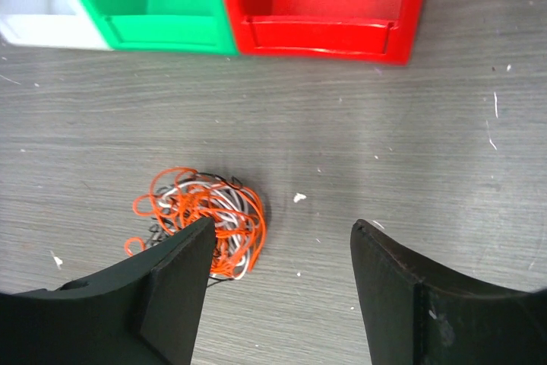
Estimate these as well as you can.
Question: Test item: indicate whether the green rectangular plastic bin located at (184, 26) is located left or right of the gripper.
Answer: left

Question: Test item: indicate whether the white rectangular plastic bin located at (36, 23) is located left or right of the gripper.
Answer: left

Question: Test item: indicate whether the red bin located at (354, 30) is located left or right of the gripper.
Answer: right

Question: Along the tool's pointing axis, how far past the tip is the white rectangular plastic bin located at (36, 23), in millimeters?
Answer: 210

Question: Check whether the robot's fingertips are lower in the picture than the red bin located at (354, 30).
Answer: yes

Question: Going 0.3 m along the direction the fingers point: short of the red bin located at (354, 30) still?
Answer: no

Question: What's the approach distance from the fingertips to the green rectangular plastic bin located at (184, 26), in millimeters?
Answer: 166

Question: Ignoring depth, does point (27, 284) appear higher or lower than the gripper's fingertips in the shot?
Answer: lower

